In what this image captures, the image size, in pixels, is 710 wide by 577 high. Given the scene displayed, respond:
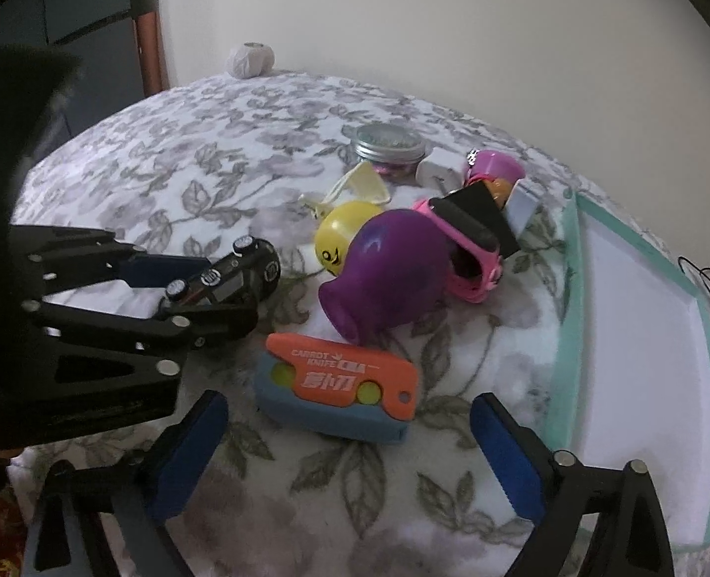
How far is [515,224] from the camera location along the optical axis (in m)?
0.191

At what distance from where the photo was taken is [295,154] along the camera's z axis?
0.936 feet

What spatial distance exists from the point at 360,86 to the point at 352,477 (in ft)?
1.965

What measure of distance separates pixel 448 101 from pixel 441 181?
1.138ft

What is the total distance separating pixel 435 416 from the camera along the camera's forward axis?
5.31 inches

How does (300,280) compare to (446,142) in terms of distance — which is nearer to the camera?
(300,280)

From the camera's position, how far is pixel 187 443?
0.073 metres

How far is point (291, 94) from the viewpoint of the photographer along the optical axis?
439 mm

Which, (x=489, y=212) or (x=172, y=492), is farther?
(x=489, y=212)

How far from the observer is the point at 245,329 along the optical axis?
14.4 cm

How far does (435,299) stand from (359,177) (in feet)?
0.277

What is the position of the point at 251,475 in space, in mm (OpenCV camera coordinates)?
(-45, 82, 111)

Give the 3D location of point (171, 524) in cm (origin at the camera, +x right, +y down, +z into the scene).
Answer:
(-8.3, 10.6, 8.8)

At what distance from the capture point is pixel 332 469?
0.116 metres

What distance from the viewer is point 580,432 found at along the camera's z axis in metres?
0.124

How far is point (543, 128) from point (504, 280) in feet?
1.261

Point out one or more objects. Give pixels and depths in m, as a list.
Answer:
- orange toy knife (341, 377): 0.124 m

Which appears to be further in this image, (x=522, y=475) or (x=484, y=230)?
(x=484, y=230)
